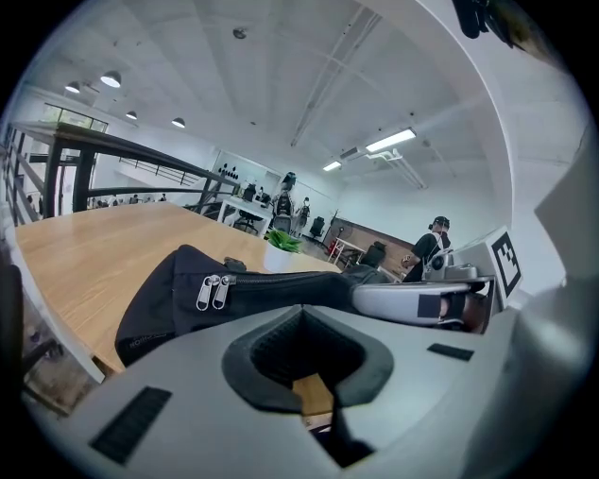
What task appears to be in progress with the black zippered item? Handling or gripping it
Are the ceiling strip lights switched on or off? The ceiling strip lights are switched on.
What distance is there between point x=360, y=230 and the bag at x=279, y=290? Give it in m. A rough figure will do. 4.6
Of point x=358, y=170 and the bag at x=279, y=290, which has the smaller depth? bag at x=279, y=290
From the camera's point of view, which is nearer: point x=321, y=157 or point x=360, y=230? point x=360, y=230
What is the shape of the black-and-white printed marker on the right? Square
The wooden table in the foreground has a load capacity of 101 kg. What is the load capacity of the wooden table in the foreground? 101 kg
